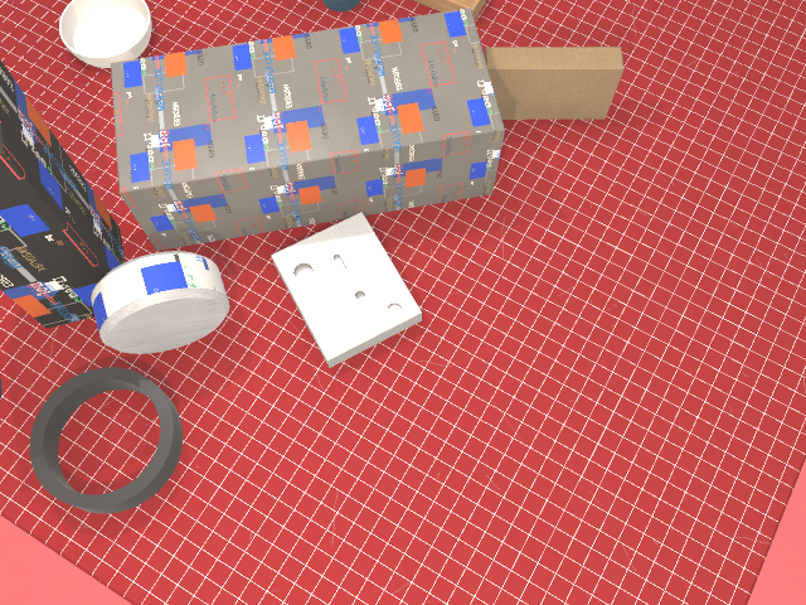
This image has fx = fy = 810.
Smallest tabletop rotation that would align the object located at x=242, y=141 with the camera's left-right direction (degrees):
11°
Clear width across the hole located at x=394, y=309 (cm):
1 centimetre
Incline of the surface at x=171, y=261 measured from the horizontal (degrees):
27°
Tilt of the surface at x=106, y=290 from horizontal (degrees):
37°
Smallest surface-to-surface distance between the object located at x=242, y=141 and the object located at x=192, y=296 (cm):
4 centimetres
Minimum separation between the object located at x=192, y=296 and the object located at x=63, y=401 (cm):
1 centimetre
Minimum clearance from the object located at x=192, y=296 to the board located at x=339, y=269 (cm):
4 centimetres
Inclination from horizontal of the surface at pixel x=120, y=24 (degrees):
0°
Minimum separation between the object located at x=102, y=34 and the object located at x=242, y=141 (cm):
7 centimetres
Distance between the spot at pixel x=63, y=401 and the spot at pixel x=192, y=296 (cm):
12 centimetres
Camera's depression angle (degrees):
68°
